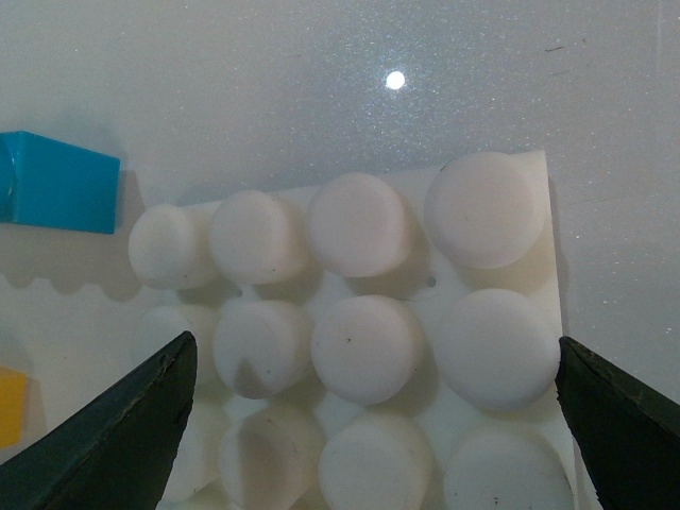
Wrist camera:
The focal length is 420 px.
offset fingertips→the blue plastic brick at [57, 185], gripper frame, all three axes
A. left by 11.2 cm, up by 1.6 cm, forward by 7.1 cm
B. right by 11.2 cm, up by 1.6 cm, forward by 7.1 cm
A. left by 11.2 cm, up by 1.6 cm, forward by 7.1 cm

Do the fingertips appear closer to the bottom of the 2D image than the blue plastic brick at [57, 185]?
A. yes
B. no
A. yes

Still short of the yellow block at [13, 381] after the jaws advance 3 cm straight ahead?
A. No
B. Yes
B. Yes

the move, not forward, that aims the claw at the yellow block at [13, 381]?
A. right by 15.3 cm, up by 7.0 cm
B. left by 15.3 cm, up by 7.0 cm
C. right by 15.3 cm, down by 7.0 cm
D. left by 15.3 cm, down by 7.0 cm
D. left by 15.3 cm, down by 7.0 cm

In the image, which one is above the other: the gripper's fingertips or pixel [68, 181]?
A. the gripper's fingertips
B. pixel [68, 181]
B. pixel [68, 181]

